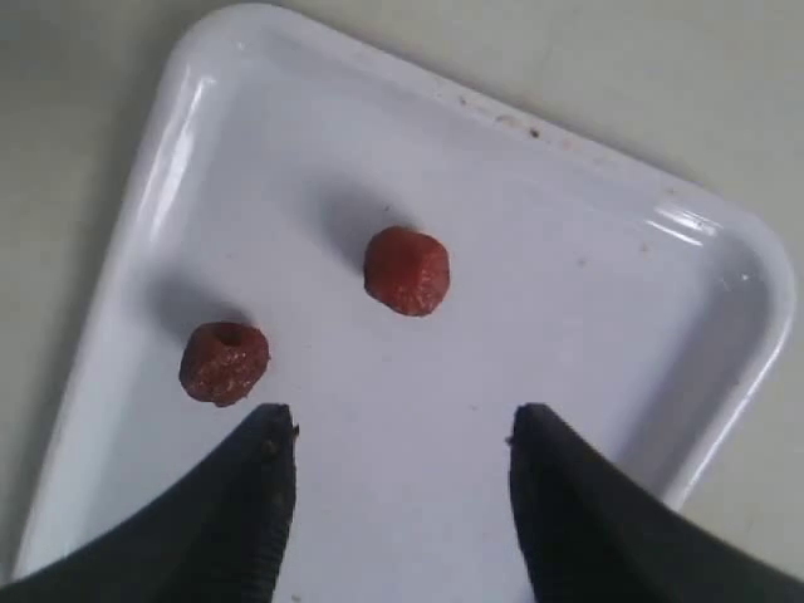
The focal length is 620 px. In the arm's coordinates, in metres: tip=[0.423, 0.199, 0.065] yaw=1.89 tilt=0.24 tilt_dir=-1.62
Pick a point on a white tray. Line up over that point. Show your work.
White tray: at (618, 298)
Where the gripper would land: (455, 322)
Error right in the image ≈ 0.047 m
Error up in the image ≈ 0.011 m
Image right, in the arm's axes = (cos(yaw), sin(yaw)) = (cos(1.89), sin(1.89)) = (-0.314, 0.949)
Image up, in the arm's axes = (-sin(yaw), cos(yaw)) = (-0.949, -0.314)
Move = error right * image right + error up * image up = 0.047 * (-0.314, 0.949) + 0.011 * (-0.949, -0.314) = (-0.025, 0.041) m
Target = tip + move = (0.423, 0.199) + (-0.025, 0.041) = (0.398, 0.240) m
Distance to move = sqrt((-0.025)^2 + 0.041^2) = 0.048 m
Lined up to begin with (within 0.02 m)? 0.048 >= 0.02, so no
